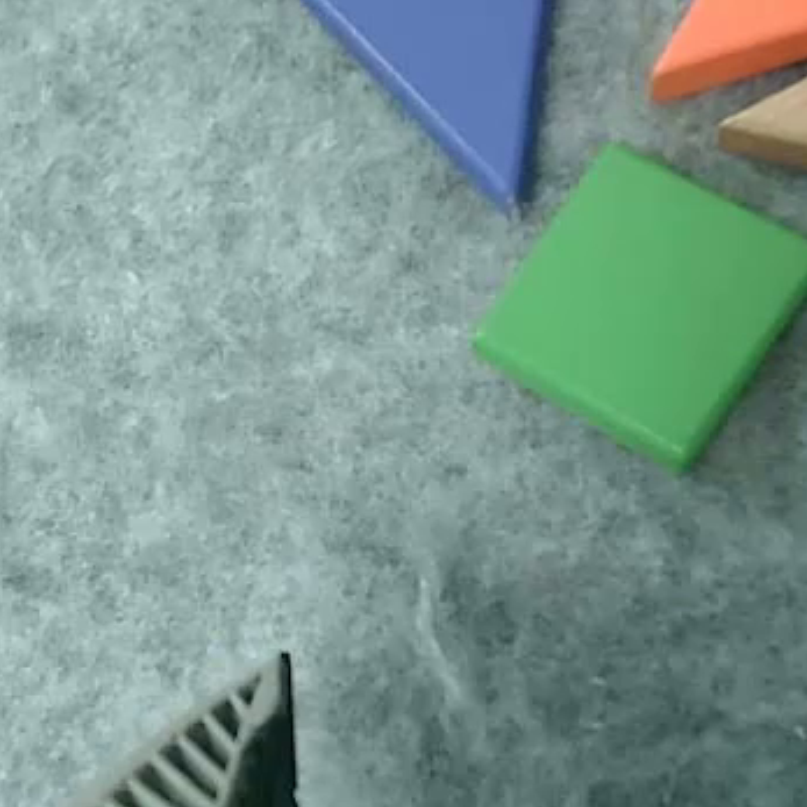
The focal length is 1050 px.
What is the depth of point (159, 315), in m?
0.173
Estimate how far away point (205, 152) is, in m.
0.177
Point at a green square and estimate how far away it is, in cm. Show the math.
Pixel: (650, 301)
Edge pixels: (576, 410), (717, 198)
Apparent size = √((717 - 576)² + (410 - 198)²) = 255 px
Physical size ≈ 3.5 cm
Depth = focal length × physical size / apparent size = 1050 × 3.5 / 255 = 14.4 cm
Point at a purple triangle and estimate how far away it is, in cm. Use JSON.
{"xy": [456, 56], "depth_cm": 15.7}
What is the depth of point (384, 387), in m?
0.161
